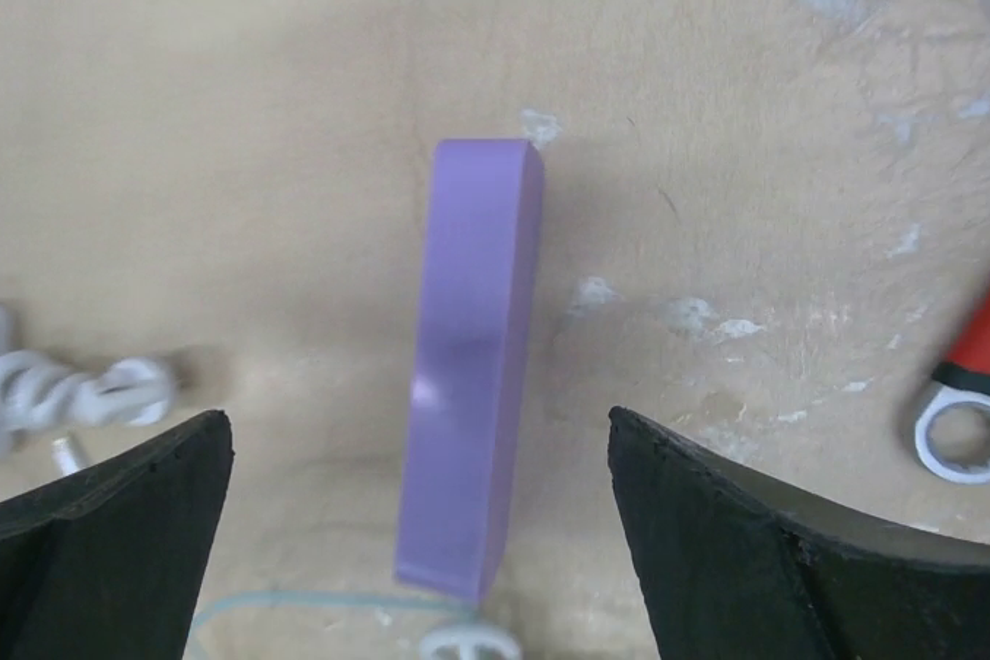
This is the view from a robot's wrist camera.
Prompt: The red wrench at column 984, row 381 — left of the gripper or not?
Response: no

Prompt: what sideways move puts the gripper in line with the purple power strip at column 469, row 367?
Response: right 0.7in

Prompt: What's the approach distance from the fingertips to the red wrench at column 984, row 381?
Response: ~1.5in

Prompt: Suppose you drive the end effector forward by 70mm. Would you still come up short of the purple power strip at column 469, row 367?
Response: no

